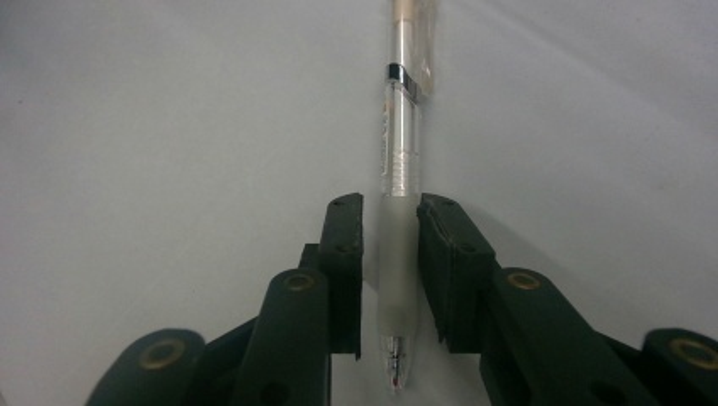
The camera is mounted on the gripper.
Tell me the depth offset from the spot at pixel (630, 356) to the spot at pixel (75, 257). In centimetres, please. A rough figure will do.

9 cm

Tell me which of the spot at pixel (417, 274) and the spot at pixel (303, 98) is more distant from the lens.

the spot at pixel (303, 98)

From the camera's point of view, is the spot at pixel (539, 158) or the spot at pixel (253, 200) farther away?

the spot at pixel (253, 200)

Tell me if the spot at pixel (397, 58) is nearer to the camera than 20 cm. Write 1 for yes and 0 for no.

1

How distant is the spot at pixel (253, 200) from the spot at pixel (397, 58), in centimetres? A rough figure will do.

7 cm

